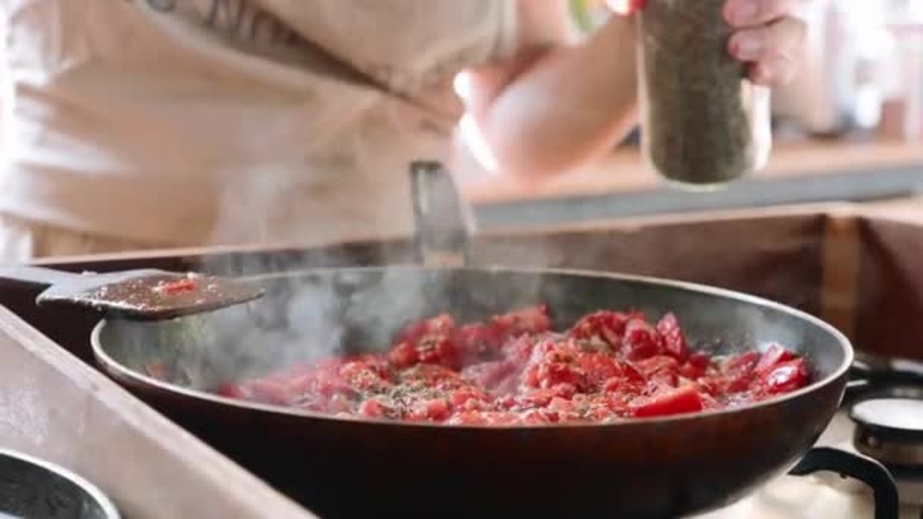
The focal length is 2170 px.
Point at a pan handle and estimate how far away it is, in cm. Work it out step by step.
Pixel: (439, 216)
Endpoints: (427, 161), (450, 266)
Span in the image = √((450 − 427)² + (266 − 161)²) = 107 px
Actual span ≈ 6.0 cm
Distance = focal length × actual span ÷ span in the image = 2170 × 6.0 ÷ 107 = 121.7 cm
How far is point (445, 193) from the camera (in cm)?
120.9
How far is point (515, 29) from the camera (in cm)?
140.9
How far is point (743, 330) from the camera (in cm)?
109.7
